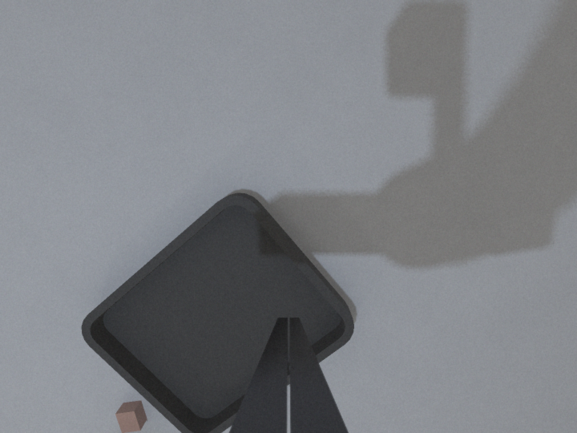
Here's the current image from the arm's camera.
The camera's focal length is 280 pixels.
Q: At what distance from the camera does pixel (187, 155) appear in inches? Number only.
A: 9.1
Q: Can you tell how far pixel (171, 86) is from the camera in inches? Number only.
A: 8.7
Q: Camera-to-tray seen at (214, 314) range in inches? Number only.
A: 10.0
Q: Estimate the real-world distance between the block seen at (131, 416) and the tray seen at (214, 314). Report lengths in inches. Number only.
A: 5.1
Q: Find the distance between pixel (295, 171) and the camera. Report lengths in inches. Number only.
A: 9.1
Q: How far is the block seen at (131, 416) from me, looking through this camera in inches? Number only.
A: 10.4
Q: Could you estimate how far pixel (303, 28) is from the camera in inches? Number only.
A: 8.3
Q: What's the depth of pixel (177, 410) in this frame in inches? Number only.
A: 10.3
